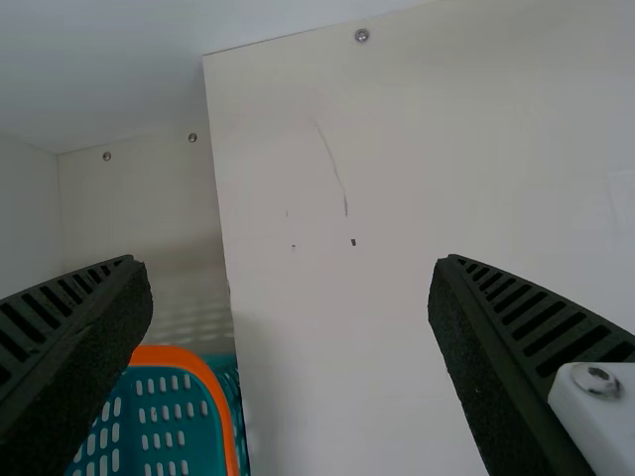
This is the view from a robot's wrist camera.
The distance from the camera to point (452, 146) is 14.4 in.
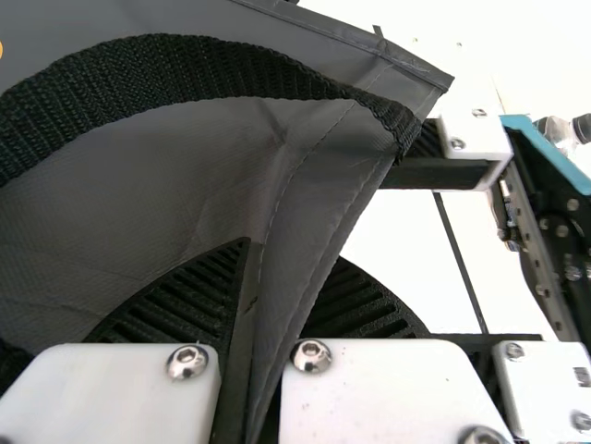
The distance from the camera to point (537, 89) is 26.0 in.
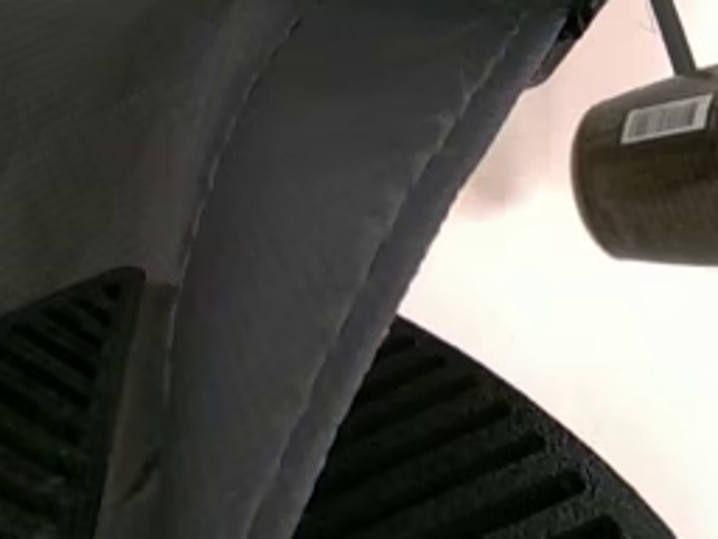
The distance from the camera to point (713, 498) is 19.5 in.
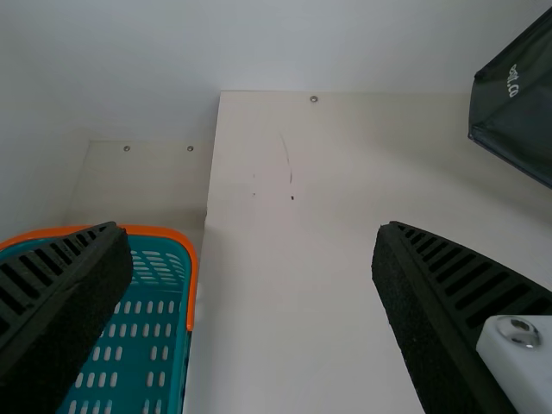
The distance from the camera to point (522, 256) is 18.4 in.
